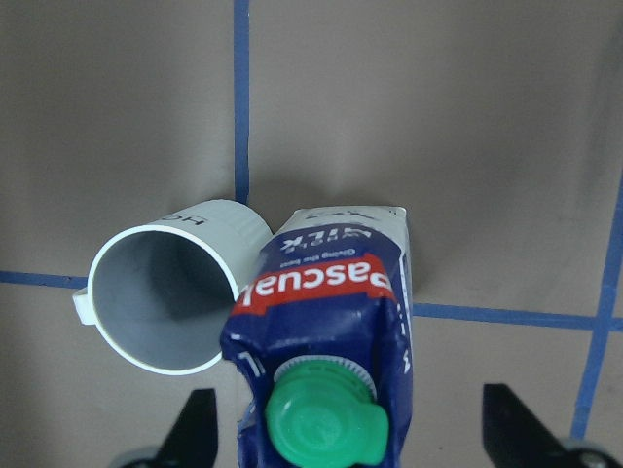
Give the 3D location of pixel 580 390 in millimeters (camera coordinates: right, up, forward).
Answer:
(193, -117, 329)

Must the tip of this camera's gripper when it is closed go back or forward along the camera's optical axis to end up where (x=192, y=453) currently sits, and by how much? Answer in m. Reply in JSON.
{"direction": "back", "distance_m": 0.043}

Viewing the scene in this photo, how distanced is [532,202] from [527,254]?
0.037m

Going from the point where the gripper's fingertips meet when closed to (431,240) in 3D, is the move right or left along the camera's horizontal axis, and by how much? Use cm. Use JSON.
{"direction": "right", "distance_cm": 7.0}

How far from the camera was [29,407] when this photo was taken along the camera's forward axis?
39.2 cm

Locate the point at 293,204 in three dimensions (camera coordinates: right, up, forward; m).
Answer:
(-0.017, 0.019, 0.324)

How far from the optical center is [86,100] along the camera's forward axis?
32.6 centimetres

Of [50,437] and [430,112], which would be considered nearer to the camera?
[430,112]

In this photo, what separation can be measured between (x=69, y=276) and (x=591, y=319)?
395mm

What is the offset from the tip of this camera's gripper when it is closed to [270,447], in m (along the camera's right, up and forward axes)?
(-0.026, -0.010, -0.014)

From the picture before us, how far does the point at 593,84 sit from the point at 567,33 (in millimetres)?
36

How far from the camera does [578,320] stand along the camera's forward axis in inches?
12.52

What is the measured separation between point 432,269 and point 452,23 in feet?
0.537

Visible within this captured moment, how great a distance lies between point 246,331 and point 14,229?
0.299 metres

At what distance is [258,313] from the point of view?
16.0 centimetres

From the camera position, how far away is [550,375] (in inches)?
12.97

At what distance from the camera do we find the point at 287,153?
31.7 cm

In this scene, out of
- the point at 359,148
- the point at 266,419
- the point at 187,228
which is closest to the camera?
the point at 266,419

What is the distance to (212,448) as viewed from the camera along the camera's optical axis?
139 mm

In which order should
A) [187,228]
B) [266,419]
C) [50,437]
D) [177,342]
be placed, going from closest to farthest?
[266,419], [187,228], [177,342], [50,437]

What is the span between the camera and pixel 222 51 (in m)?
0.307

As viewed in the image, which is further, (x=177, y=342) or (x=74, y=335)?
(x=74, y=335)

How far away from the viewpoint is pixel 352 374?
0.474 ft

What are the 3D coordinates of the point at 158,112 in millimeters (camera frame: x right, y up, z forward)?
(-114, 85, 321)

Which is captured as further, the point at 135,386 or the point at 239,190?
the point at 135,386

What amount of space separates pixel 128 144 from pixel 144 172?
22mm

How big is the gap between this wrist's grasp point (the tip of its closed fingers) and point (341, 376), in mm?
24
